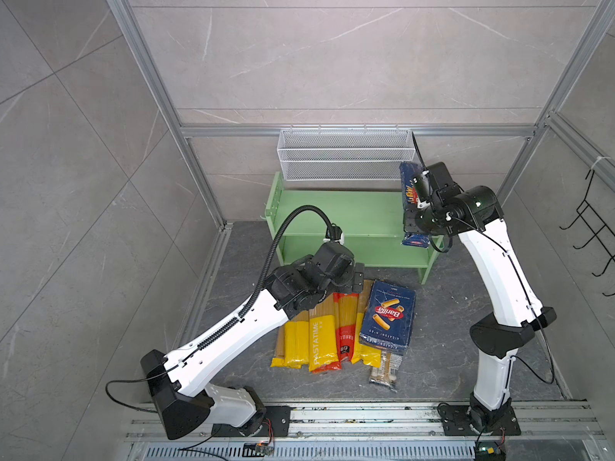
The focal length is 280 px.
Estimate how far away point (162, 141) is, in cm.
86.8
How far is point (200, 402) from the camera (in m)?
0.437
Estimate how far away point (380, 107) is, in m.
0.890
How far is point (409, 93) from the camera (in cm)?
85.8
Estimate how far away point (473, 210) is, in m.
0.457
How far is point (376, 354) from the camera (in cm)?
83.3
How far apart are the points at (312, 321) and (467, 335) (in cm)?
50.3
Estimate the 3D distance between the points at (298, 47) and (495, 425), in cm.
110.1
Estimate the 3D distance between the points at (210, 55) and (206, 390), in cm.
84.2
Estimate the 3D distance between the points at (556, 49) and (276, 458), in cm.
131.5
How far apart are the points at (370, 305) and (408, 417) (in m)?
0.316
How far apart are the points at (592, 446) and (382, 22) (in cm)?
121.4
